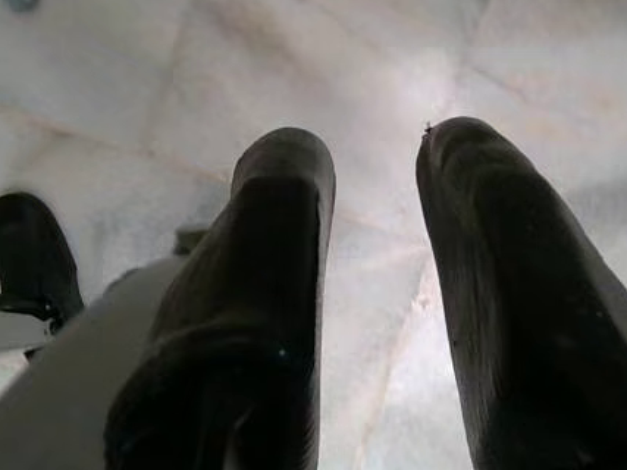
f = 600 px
(1) What's the camera's distance to the spot at (38, 181)? Reply in plain English.
Solution: The z-distance from the camera to the spot at (38, 181) is 62.5cm.
(2) Can you tell how far the spot at (149, 59) is from the camera? Reply in plain English.
Solution: From where the picture was taken, the spot at (149, 59) is about 62.5cm away.
(3) How far apart, point to point, are the spot at (149, 59) and the spot at (407, 466)? Reply in plain English.
Solution: The real-world distance between the spot at (149, 59) and the spot at (407, 466) is approximately 52.0cm.
(4) What depth would a depth sensor at the camera report for the spot at (348, 364)? Reply in plain English.
Solution: The scene depth at the spot at (348, 364) is 65.5cm.
